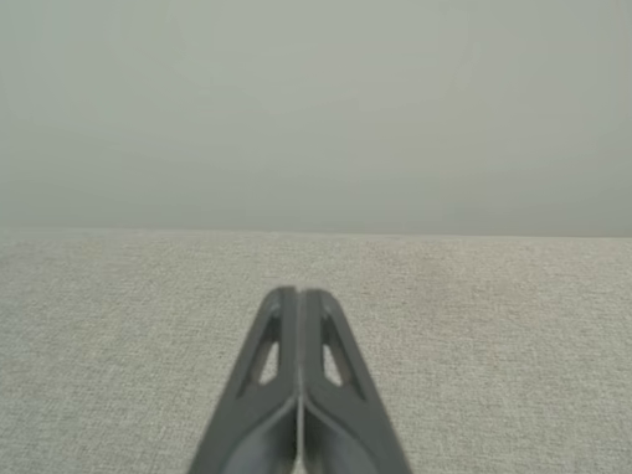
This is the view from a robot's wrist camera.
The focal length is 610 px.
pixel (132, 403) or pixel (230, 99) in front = Pixel (132, 403).
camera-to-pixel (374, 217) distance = 645 millimeters.
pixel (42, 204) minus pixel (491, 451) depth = 472 millimeters.
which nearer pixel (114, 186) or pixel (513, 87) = Pixel (513, 87).
